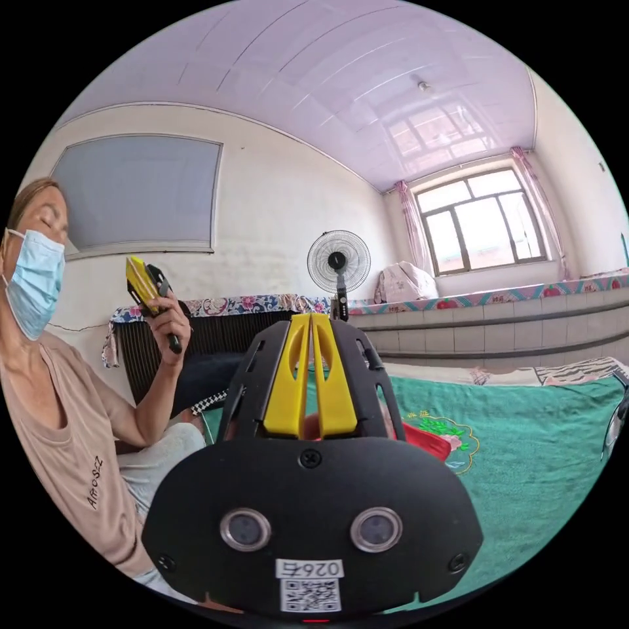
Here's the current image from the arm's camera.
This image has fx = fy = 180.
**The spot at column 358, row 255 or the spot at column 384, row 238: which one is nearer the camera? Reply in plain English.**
The spot at column 358, row 255 is closer.

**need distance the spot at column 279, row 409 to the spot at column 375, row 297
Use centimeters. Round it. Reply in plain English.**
Straight line: 294 cm.

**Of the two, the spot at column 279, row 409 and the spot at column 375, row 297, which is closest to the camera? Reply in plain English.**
The spot at column 279, row 409 is nearer the lens.

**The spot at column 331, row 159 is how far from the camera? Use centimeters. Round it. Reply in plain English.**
Around 255 cm.

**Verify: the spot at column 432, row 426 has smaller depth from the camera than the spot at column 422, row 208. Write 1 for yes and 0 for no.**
1

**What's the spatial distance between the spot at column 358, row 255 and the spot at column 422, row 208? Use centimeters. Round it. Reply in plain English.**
328 cm or so.

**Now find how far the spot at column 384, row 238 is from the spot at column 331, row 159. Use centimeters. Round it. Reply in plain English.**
Somewhere around 180 cm.

